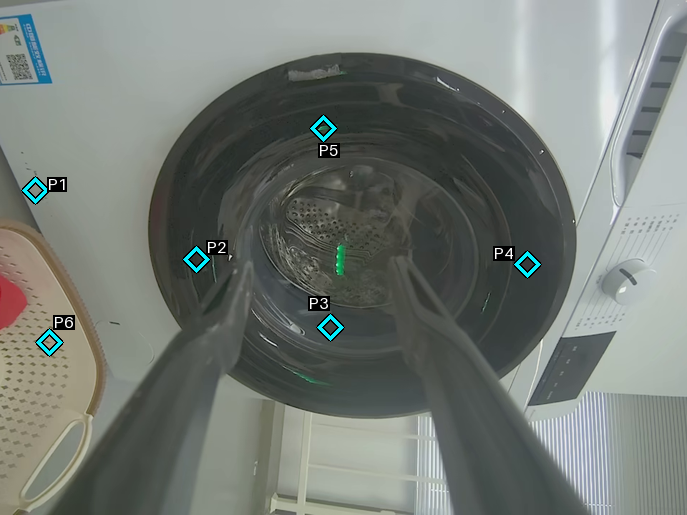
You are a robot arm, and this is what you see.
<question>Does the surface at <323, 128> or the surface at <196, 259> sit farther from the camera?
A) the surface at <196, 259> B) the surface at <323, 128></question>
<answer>A</answer>
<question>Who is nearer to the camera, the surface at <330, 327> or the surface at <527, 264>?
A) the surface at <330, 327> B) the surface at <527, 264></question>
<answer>B</answer>
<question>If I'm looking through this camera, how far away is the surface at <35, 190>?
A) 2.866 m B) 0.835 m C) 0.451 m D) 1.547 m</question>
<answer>C</answer>
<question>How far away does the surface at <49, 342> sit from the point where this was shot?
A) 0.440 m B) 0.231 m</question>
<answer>A</answer>
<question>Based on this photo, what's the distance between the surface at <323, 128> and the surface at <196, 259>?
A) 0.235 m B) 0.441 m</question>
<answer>A</answer>
